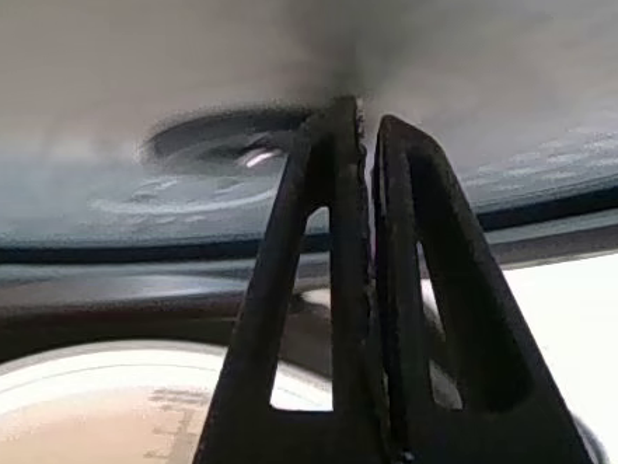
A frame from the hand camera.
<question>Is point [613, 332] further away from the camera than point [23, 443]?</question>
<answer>Yes.</answer>
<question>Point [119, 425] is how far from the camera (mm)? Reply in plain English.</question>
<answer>That's 318 mm.</answer>
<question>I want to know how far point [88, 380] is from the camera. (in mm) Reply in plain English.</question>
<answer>Roughly 292 mm from the viewpoint.</answer>
